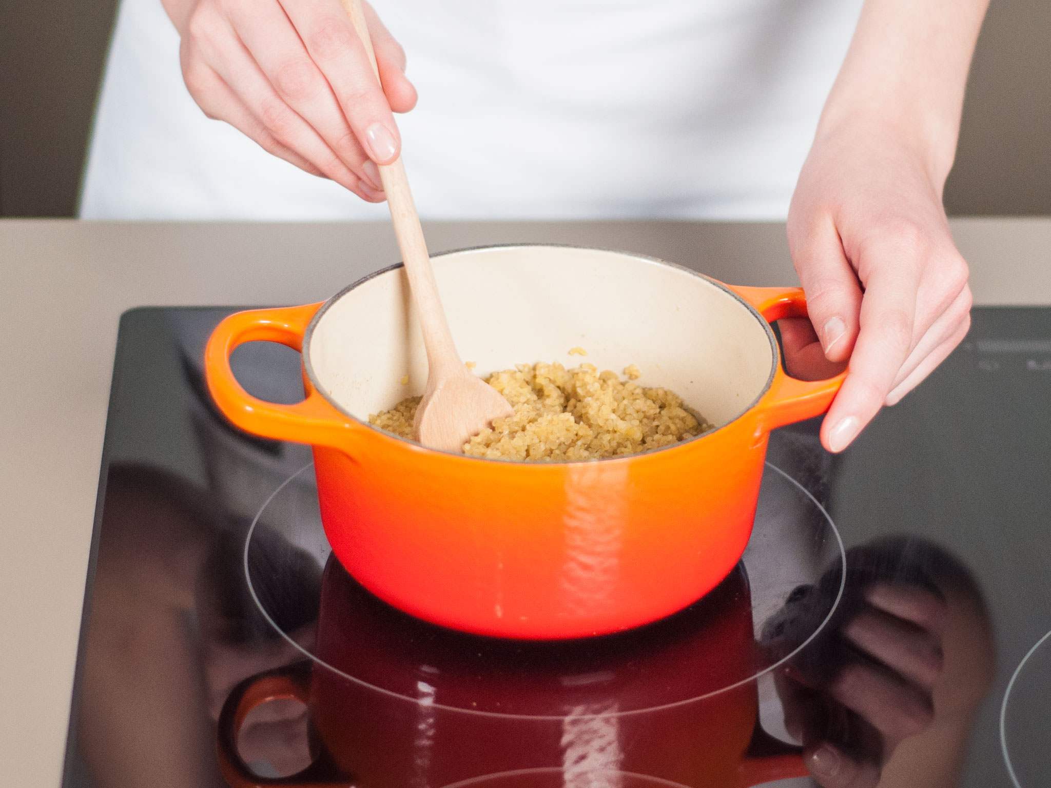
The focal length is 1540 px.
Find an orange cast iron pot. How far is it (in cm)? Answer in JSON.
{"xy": [532, 509], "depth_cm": 55.3}
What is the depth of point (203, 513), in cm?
67.5
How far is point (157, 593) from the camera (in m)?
0.628
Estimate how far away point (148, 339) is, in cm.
79.7
